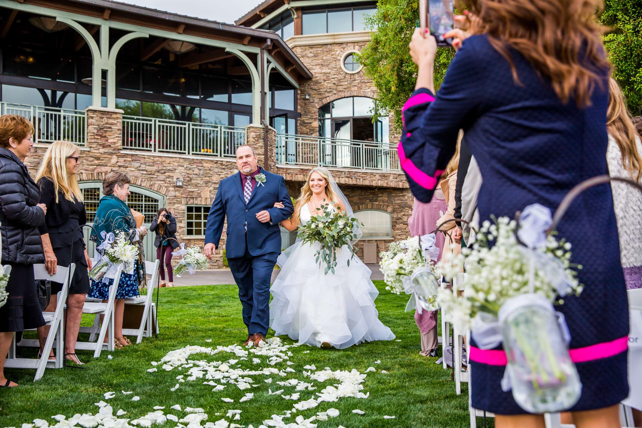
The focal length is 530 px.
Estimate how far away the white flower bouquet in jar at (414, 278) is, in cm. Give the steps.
Edges: (421, 235), (421, 313)
True size: about 30.0 cm
Size in the image = 313 - 235 = 78 px
Distance = focal length * true size / size in the image = 530 * 30.0 / 78 = 203.8 cm
